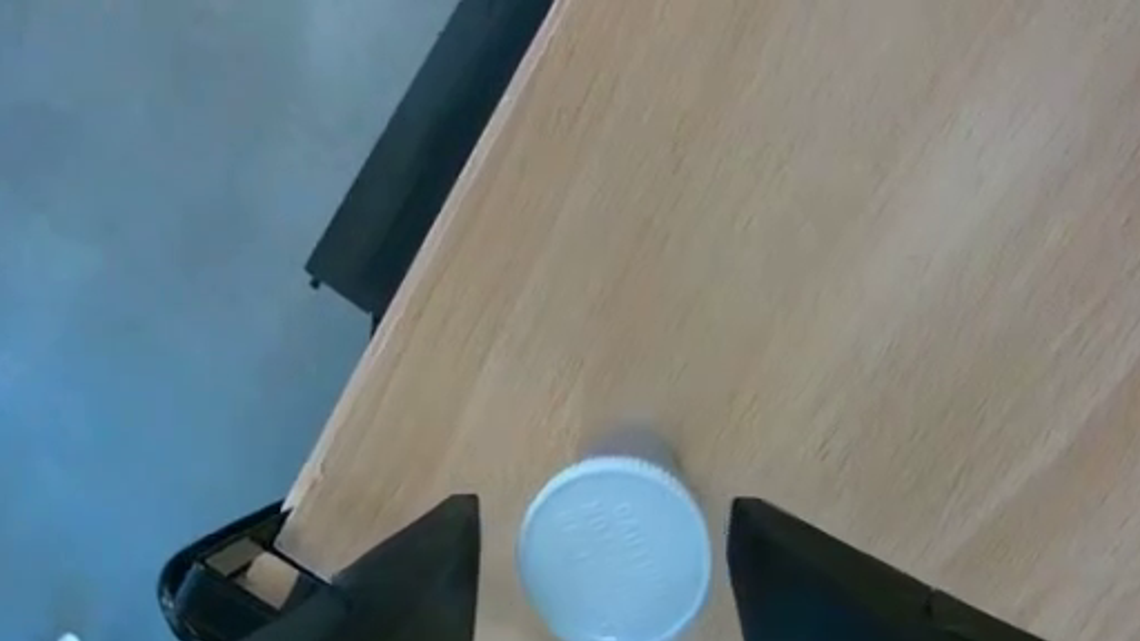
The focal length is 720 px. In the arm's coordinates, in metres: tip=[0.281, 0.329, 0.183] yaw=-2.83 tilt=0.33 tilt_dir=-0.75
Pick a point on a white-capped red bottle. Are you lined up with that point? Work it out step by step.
White-capped red bottle: pixel (613, 553)
Where the gripper would land: (619, 532)
Offset right in the picture ≈ 0.000 m
Offset up in the picture ≈ 0.001 m
Picture right, in the arm's axes = (cos(yaw), sin(yaw)) = (cos(-2.83), sin(-2.83)) = (-0.952, -0.307)
Picture up, in the arm's axes = (-sin(yaw), cos(yaw)) = (0.307, -0.952)
Move = offset right × picture right + offset up × picture up = 0.000 × (-0.952, -0.307) + 0.001 × (0.307, -0.952) = (0.000, -0.001) m
Target = tip + move = (0.281, 0.329) + (0.000, -0.001) = (0.281, 0.328) m
Length of the move = √(0.000² + (-0.001)²) = 0.001 m
Lined up (within 0.02 m)? 0.001 < 0.02, so yes
